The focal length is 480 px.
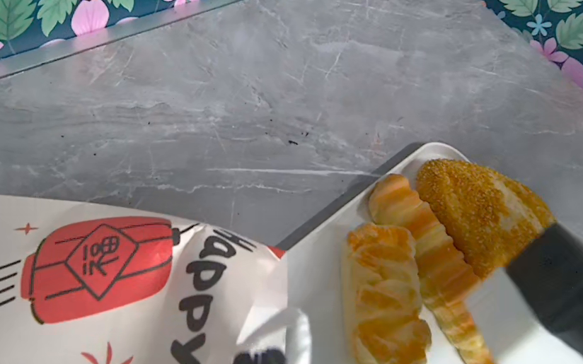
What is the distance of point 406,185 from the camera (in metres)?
0.46

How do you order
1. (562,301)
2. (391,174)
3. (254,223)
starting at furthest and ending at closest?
(391,174) → (254,223) → (562,301)

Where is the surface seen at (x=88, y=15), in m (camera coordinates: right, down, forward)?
(-0.219, -0.167, 0.480)

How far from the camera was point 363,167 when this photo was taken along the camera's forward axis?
1.631ft

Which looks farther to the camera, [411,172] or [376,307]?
[411,172]

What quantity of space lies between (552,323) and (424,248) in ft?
0.89

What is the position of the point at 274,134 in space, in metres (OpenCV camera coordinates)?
(-0.020, -0.047, 0.484)

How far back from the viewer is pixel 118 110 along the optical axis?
0.44 meters

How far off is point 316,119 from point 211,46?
0.14m

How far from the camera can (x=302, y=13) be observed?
0.60 metres

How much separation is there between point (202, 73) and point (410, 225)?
25.3 centimetres

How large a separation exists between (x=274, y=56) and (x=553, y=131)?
0.37 meters

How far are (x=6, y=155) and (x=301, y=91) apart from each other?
0.970 feet

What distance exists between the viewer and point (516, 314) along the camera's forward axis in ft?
0.56

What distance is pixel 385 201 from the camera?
449mm

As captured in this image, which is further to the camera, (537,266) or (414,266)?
(414,266)

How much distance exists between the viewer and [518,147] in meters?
0.59

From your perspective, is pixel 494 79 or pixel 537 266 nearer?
pixel 537 266

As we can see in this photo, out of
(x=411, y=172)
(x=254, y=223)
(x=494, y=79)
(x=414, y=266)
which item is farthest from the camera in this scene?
(x=494, y=79)

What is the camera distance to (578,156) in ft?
2.00

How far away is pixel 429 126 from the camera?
1.830 ft

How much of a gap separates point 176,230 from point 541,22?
2.459 feet

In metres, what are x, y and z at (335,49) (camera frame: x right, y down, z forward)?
(0.052, -0.155, 0.578)
